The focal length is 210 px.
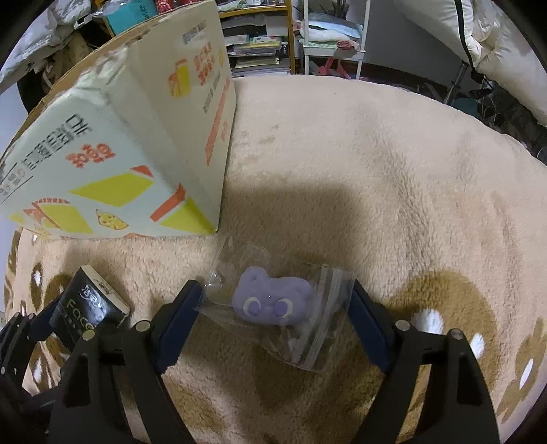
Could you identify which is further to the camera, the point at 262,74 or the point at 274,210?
the point at 262,74

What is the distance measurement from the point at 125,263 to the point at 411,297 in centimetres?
19.2

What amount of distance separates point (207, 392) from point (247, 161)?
15.9 centimetres

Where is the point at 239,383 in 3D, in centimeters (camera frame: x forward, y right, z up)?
(9.5, -1.9, -8.9)

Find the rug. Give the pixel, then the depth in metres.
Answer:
[376,171], 0.136 metres

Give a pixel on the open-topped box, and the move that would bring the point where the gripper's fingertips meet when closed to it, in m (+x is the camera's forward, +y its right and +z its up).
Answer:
[120, 154], offset (-0.076, -0.052, 0.061)

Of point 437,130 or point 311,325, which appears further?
point 437,130

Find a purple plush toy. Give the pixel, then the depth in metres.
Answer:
(270, 301), 0.100 metres

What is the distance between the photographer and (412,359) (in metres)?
0.050

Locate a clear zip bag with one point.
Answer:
[328, 318]

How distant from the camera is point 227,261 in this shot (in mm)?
122

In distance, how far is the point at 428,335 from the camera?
62mm

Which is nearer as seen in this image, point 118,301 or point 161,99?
point 161,99

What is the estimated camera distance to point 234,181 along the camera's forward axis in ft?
0.467

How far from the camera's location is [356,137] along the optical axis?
15.0 centimetres

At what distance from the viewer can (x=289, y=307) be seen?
9.8 cm

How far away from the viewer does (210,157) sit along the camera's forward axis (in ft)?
0.363

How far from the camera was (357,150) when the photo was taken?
14.4 cm

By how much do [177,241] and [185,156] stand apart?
0.220 feet

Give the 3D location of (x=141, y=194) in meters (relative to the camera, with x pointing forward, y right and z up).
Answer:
(0.078, -0.057, 0.014)

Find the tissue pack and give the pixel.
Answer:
[85, 304]

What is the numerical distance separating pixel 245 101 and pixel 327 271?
172 millimetres
